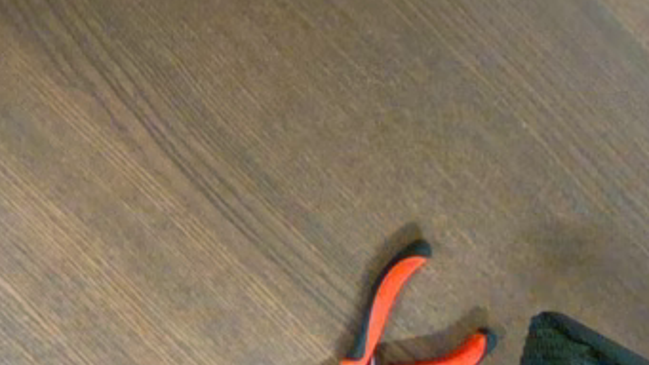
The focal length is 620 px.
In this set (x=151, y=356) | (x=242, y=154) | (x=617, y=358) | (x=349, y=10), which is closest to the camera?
(x=617, y=358)

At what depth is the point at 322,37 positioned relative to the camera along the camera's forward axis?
37.1 cm

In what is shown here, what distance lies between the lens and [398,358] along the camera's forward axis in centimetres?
36.6

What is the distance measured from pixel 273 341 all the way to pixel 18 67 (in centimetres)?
20.7

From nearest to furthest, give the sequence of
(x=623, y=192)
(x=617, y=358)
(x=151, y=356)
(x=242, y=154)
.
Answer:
1. (x=617, y=358)
2. (x=151, y=356)
3. (x=242, y=154)
4. (x=623, y=192)

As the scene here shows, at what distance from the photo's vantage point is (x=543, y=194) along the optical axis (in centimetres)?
40.1

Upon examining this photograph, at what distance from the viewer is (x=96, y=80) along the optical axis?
331 mm

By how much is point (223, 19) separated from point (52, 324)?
195 mm

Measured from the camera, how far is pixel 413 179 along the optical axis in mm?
379

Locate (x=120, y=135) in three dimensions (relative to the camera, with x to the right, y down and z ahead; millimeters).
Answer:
(-114, -26, 332)

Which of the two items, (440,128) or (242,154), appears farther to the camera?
(440,128)

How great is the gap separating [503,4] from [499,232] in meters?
0.14

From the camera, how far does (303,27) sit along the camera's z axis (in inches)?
14.48

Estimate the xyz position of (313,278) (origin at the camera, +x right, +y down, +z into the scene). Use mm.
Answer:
(-8, 54, 356)

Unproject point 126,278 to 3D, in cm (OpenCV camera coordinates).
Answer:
(-10.7, 5.2, 32.7)

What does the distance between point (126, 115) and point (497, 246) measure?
0.23 m

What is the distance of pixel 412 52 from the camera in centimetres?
38.6

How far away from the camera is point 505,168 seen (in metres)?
0.40

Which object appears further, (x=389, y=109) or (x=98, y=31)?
(x=389, y=109)

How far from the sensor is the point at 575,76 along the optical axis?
1.366ft

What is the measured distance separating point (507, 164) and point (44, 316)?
282mm
